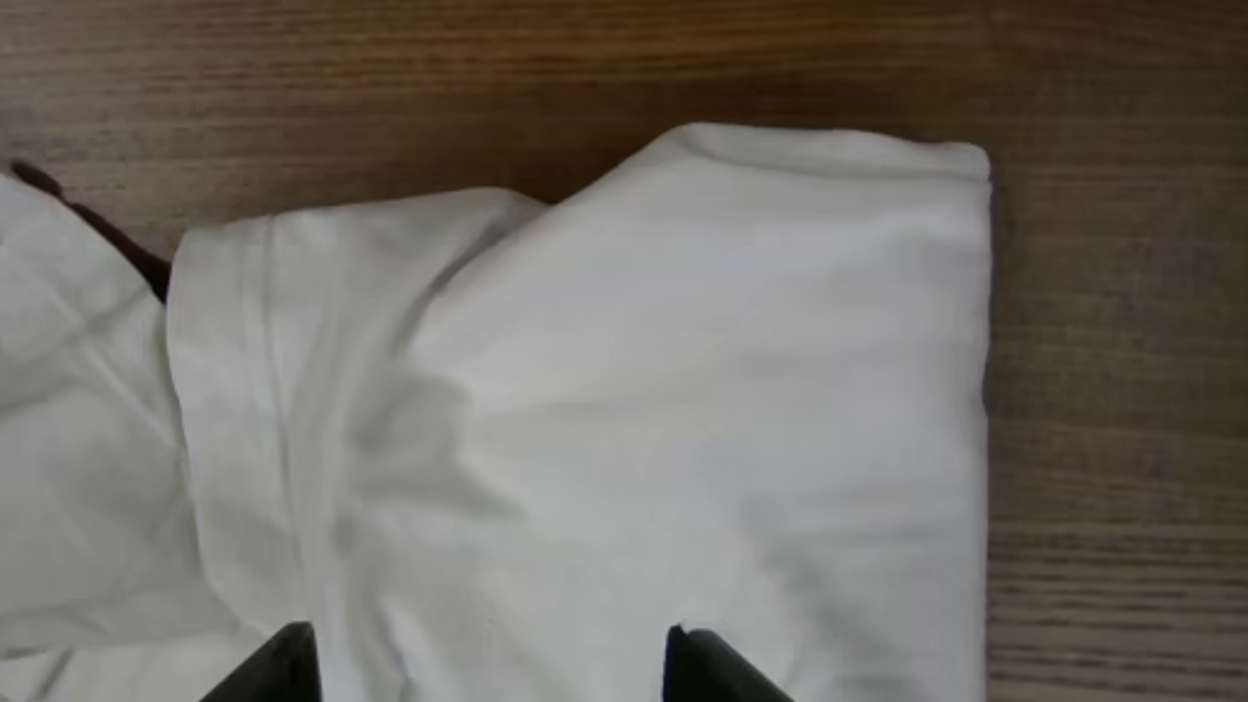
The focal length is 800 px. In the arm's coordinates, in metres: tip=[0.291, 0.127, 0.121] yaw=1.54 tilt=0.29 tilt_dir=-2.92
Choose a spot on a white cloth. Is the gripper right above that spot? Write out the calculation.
White cloth: at (581, 423)
Spot straight below the gripper: (544, 454)
Offset right in the image: about 0.009 m
Offset up in the image: about 0.007 m
Image right, in the arm's axes = (cos(yaw), sin(yaw)) = (cos(1.54), sin(1.54)) = (0.031, 1.000)
Image up, in the arm's axes = (-sin(yaw), cos(yaw)) = (-1.000, 0.031)
Move = offset right * image right + offset up * image up = 0.009 * (0.031, 1.000) + 0.007 * (-1.000, 0.031) = (-0.007, 0.009) m
Target = tip + move = (0.291, 0.127) + (-0.007, 0.009) = (0.284, 0.136) m
Length of the move = sqrt((-0.007)^2 + 0.009^2) = 0.011 m
Lined up (within 0.02 m)? 0.011 < 0.02, so yes
